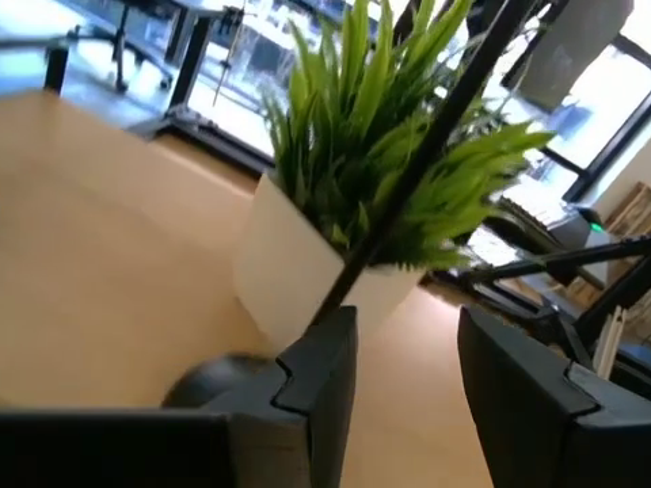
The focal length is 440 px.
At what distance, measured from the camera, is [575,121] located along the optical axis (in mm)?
3188

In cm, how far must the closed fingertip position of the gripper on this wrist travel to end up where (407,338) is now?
16.8

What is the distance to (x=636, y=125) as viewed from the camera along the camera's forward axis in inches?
118.89

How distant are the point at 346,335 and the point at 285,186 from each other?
110 millimetres

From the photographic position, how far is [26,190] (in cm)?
22.3

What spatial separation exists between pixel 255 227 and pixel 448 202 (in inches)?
3.45

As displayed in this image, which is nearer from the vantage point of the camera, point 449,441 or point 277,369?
point 277,369

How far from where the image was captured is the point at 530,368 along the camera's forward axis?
69 millimetres

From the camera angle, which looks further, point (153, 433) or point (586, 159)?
point (586, 159)

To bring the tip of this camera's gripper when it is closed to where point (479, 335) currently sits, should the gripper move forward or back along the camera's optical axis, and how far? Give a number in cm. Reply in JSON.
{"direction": "back", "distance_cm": 2.0}

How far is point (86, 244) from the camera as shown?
213 millimetres

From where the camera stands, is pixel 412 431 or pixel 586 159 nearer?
pixel 412 431

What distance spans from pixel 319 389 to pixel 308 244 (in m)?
0.115

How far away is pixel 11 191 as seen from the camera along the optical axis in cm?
21.8

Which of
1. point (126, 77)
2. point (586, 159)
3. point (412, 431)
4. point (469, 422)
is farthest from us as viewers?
point (586, 159)

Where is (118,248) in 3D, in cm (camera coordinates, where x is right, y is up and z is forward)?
(-9.9, -0.2, 22.0)

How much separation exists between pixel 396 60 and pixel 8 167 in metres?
0.199

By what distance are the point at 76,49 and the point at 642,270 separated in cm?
317.3

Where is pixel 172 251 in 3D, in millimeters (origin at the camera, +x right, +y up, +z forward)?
(-79, -4, 237)

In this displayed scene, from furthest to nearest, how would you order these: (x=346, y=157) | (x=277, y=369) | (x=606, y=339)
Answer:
(x=606, y=339) > (x=346, y=157) > (x=277, y=369)

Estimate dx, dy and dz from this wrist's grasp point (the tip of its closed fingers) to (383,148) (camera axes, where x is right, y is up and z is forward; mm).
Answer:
(-1, 53, 40)

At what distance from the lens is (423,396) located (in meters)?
0.231

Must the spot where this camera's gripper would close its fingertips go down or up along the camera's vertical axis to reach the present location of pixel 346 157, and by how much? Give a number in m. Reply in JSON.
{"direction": "up", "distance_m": 0.051}

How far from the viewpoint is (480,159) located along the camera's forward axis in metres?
0.154

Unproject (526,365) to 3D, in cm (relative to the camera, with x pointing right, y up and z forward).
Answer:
(3.4, -2.0, 7.0)

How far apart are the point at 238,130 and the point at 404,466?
0.646m

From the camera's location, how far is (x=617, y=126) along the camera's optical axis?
3111mm
